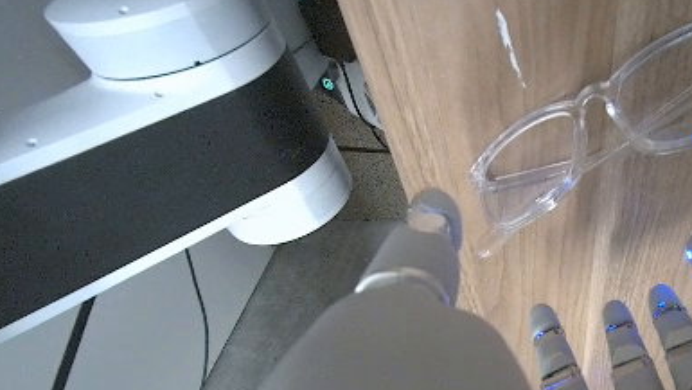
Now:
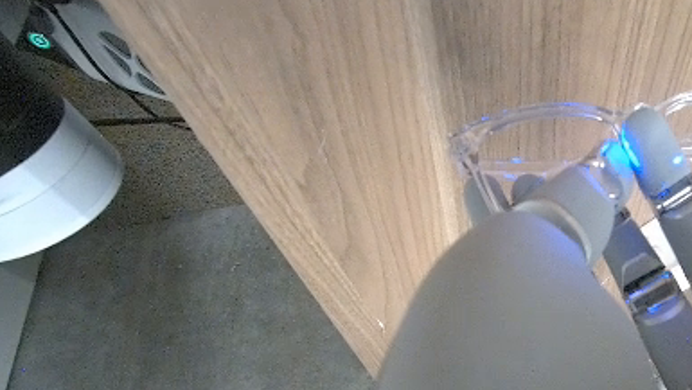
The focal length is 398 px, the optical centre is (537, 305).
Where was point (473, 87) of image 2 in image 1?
[651, 194]
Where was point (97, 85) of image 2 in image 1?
[353, 120]
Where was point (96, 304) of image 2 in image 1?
[304, 275]
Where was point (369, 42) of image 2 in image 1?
[564, 146]
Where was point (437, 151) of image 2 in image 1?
[599, 243]
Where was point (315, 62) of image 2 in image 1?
[514, 157]
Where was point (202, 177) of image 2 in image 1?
[399, 193]
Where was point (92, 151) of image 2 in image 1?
[335, 176]
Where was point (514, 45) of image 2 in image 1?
out of view
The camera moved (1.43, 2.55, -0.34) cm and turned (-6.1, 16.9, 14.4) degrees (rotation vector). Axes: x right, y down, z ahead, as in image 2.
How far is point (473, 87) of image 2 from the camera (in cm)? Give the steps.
In image 1: (651, 194)
Lens distortion: small, but non-square pixels can throw off triangulation
Estimated depth ≈ 21.6 cm
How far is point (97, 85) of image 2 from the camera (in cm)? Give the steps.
In image 1: (353, 120)
Lens distortion: small, but non-square pixels can throw off triangulation
Estimated depth ≈ 80.2 cm
